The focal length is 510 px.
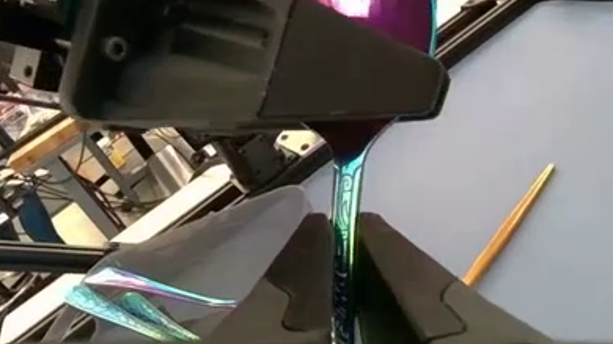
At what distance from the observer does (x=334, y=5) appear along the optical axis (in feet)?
0.38

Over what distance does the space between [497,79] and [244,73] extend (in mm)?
424

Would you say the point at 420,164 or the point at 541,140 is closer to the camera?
the point at 541,140

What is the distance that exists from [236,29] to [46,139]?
1.71 metres

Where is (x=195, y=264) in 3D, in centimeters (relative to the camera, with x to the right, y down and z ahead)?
(-8.3, 6.9, 37.9)

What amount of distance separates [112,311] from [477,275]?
25.7 cm

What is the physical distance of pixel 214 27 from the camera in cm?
11.8

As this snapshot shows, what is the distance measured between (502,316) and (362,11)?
0.07 m

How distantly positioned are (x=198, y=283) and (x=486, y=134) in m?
0.26

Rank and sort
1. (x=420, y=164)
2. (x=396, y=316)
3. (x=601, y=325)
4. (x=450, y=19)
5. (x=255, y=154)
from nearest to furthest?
(x=396, y=316), (x=601, y=325), (x=420, y=164), (x=255, y=154), (x=450, y=19)

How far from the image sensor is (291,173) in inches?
20.23

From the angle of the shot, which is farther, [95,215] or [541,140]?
[95,215]

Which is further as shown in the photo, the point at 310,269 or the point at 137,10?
the point at 137,10

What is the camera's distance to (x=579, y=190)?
0.32 meters

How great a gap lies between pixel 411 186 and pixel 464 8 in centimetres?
30.3

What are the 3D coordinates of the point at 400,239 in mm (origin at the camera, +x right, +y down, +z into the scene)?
(16, 12, 91)

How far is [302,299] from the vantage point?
0.224 feet

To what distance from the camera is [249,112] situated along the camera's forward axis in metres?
0.12

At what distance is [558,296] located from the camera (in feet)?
0.89

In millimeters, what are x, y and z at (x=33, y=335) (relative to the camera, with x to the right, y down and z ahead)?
(-282, 169, 520)

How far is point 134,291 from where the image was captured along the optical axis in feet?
1.23

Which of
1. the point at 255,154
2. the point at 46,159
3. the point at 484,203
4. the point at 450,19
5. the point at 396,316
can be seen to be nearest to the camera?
the point at 396,316

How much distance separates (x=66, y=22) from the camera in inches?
4.33
